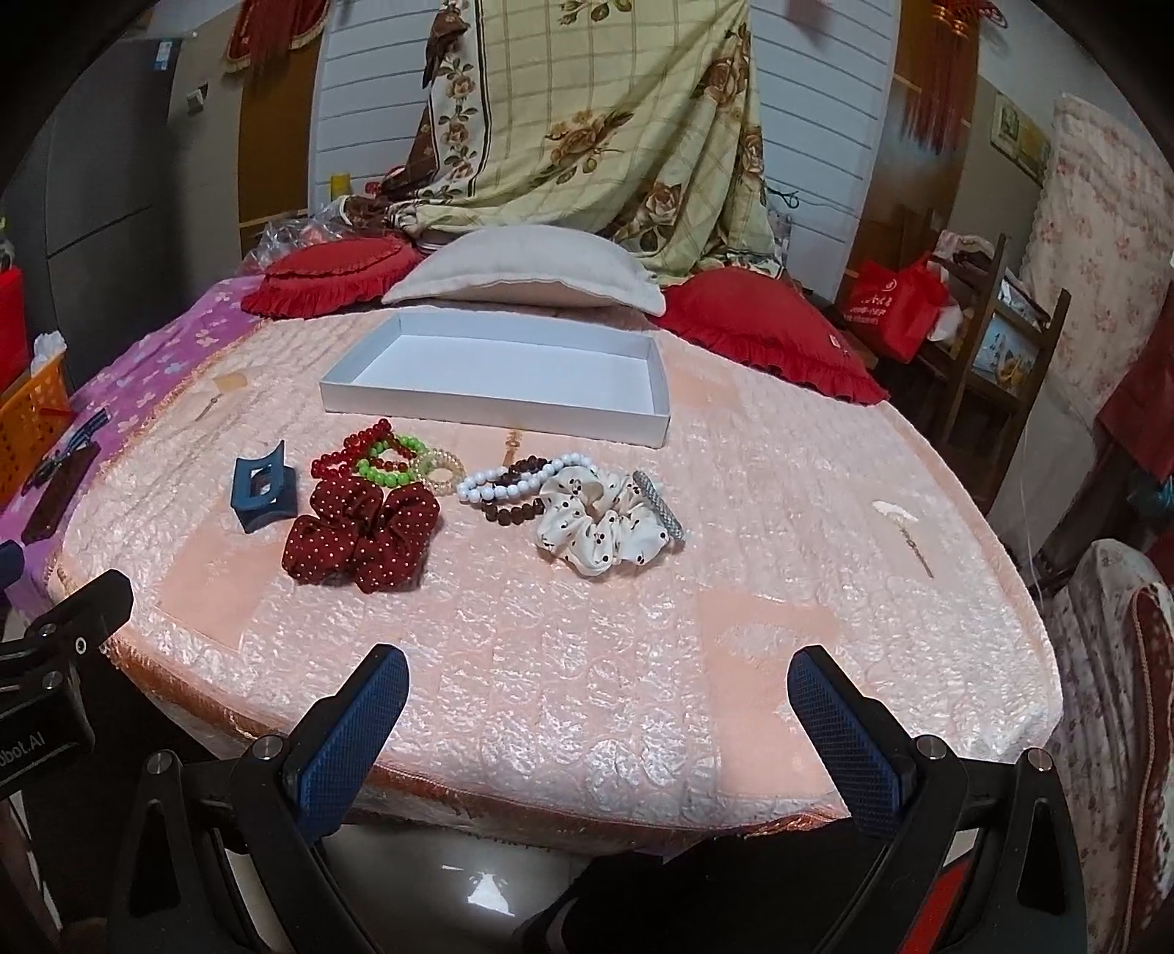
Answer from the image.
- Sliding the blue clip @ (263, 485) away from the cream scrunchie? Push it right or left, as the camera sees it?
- left
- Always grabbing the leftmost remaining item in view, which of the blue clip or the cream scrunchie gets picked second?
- the cream scrunchie
